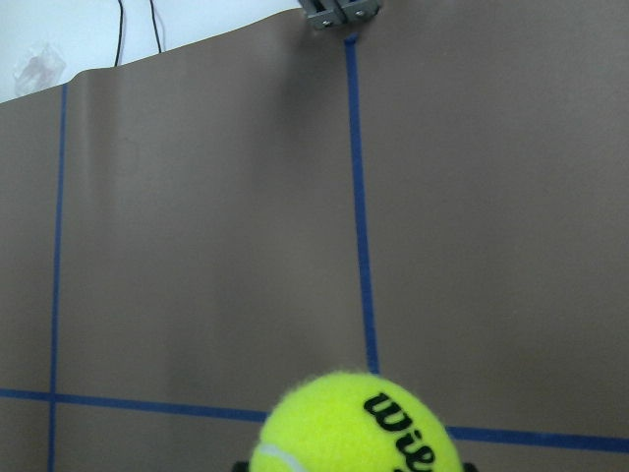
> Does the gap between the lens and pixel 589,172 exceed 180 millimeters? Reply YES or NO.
YES.
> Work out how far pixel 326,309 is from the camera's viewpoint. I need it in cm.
Around 41.1 centimeters.
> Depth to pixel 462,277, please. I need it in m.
Around 0.366 meters.
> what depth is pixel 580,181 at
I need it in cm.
Around 34.0 centimeters.
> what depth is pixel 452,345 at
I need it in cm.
Around 36.3 centimeters.
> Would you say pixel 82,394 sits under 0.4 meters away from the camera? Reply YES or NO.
NO.
